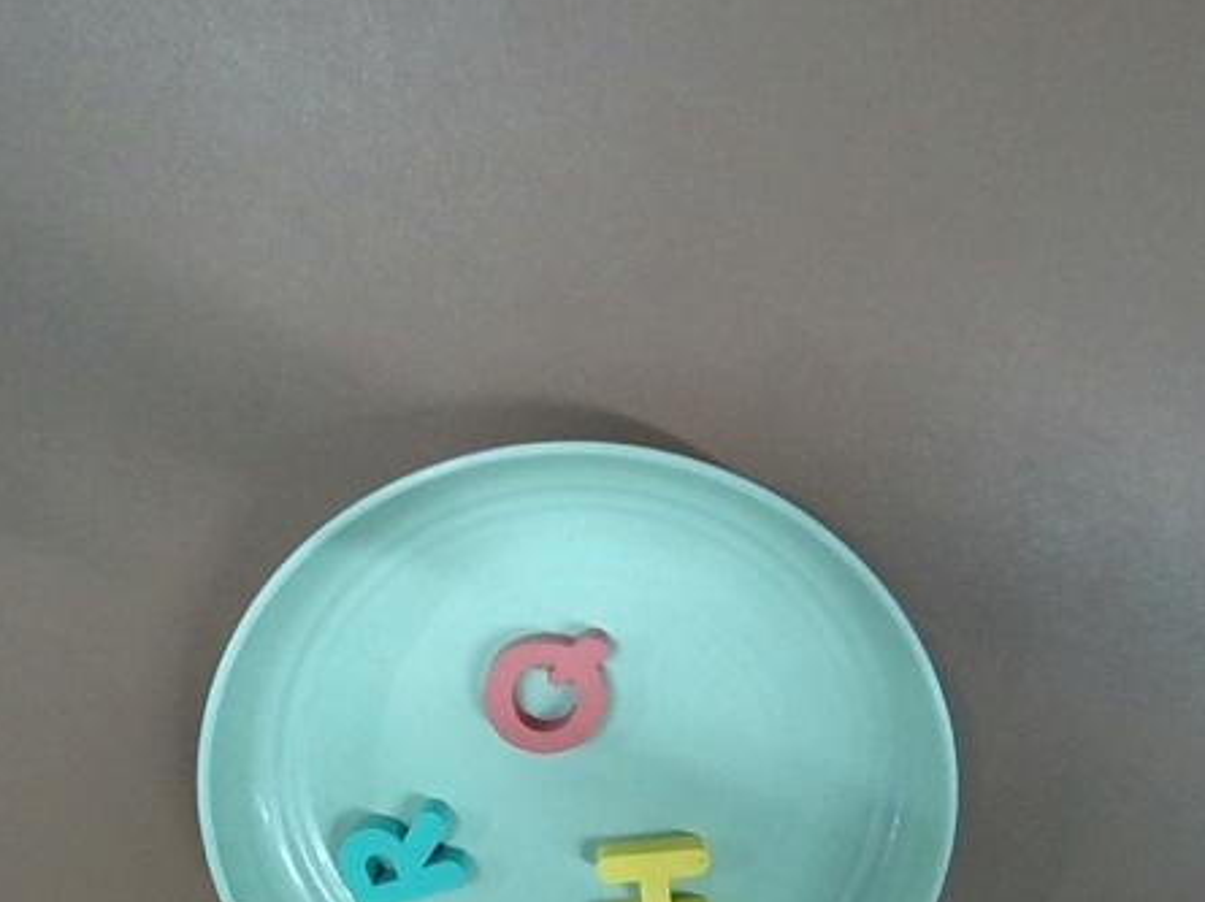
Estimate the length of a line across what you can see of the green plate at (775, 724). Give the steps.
Physical size ~ 19.7 cm
Opposite edges: (201, 785), (954, 785)
Size in pixels = 954 - 201 = 753 px
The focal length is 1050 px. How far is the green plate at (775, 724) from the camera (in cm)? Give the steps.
Distance = focal length * physical size / size in pixels = 1050 * 19.7 / 753 = 27.5 cm
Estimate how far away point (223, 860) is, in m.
0.279
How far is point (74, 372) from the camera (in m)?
0.269
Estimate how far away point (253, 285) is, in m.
0.264
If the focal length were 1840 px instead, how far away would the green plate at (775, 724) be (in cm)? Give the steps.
Distance = focal length * physical size / size in pixels = 1840 * 19.7 / 753 = 48.1 cm
